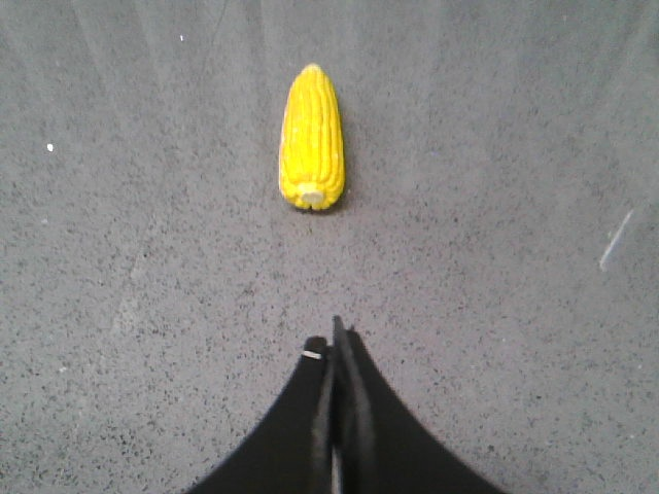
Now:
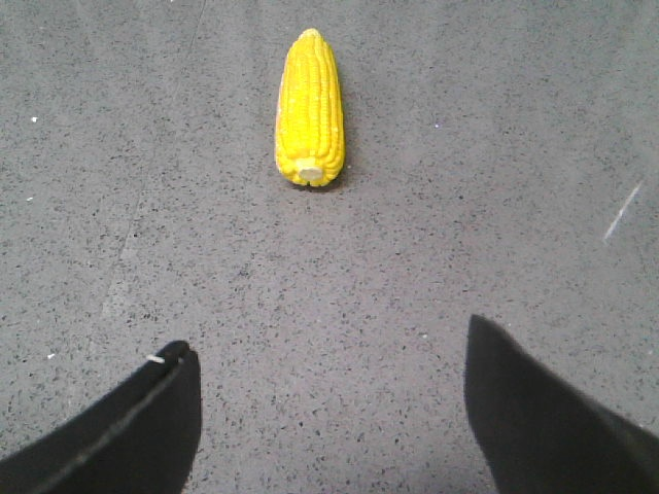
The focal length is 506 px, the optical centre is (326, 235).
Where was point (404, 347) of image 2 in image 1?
[402, 361]
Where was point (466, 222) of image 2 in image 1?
[461, 243]
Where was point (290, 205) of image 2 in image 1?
[293, 227]
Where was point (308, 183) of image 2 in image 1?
[310, 206]
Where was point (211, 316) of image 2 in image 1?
[217, 332]
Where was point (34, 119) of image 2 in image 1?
[50, 148]
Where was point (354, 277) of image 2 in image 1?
[354, 294]
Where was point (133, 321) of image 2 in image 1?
[142, 336]
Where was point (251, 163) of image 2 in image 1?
[256, 188]
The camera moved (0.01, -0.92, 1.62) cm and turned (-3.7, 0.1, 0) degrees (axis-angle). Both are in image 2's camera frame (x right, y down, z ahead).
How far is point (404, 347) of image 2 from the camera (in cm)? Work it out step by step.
Match in image 1: (402, 361)
Lens distortion: small
Corrected for the turn = (402, 361) rotated by (3.7, -0.1, 0) degrees = (400, 327)
Shift in y = 327 - 347 = -20 px
Pixels from centre = 327 - 235 = 92 px
Depth = (focal length · move down - pixels from centre · move ahead) / shift = (506 · (-0.92) - 92 · 1.62) / (-20) = (-465.52 - 149.04) / (-20) = -614.56 / (-20) = 30.7 cm
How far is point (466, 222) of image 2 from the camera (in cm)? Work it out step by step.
Match in image 1: (461, 243)
Lens distortion: small
Corrected for the turn = (461, 243) rotated by (3.7, -0.1, 0) degrees = (460, 210)
Shift in y = 210 - 222 = -12 px
Pixels from centre = 210 - 235 = -25 px
Depth = (focal length · move down - pixels from centre · move ahead) / shift = (506 · (-0.92) - (-25) · 1.62) / (-12) = (-465.52 - (-40.5)) / (-12) = -425.02 / (-12) = 35.4 cm
